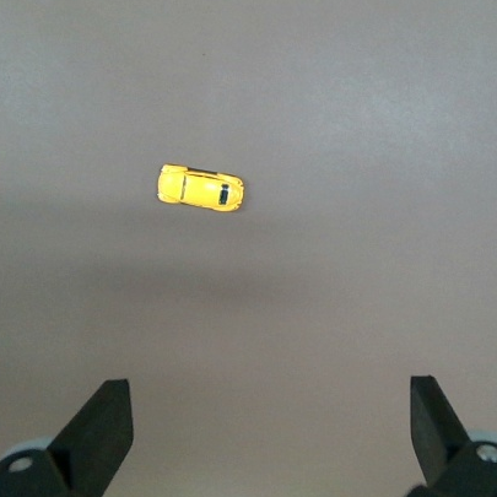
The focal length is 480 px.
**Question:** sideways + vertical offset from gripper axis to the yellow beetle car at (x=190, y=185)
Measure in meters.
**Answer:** left by 0.120 meters, up by 0.043 meters

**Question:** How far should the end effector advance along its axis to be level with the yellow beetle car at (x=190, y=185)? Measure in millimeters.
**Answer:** 414 millimeters

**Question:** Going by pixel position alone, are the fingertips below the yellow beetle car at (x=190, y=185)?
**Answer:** yes

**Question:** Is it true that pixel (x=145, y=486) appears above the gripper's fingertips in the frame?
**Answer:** no

